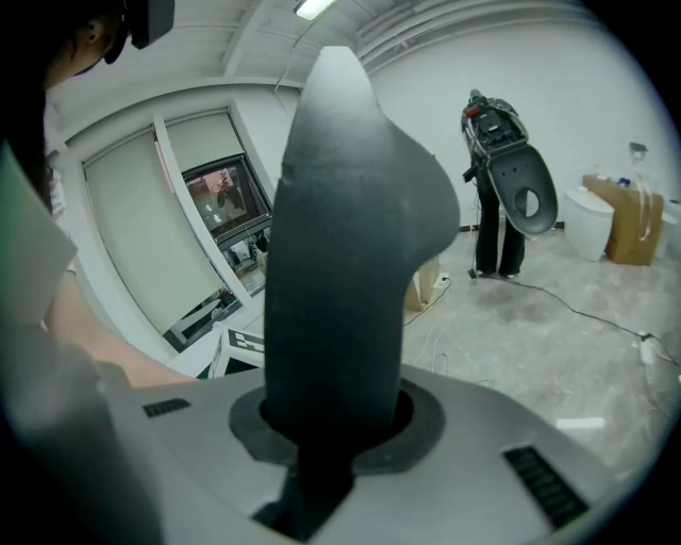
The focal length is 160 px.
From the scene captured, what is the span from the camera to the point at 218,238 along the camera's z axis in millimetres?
1333

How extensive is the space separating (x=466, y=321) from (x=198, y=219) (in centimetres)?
208.1

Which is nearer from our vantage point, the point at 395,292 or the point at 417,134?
the point at 395,292

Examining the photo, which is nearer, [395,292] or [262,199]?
[395,292]

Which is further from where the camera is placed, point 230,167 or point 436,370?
point 230,167

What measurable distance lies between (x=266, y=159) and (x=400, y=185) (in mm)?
1897

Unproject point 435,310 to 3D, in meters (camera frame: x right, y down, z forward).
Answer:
(0.679, 0.264, 1.056)

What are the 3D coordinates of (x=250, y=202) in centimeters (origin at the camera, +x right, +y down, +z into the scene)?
(-103.3, -80.5, 158.4)

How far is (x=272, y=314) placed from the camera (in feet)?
0.176

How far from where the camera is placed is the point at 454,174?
1521mm

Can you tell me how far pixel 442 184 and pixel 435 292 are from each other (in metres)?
1.356

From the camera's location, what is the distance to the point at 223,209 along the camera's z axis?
1.391 m

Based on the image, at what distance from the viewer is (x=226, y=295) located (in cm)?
138.2

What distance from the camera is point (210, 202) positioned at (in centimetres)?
128.0

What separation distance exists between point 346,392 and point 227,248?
1779 mm

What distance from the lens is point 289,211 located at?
0.176ft

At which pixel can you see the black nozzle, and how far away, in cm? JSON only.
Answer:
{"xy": [341, 278], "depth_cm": 5.4}

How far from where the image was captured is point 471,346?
714mm
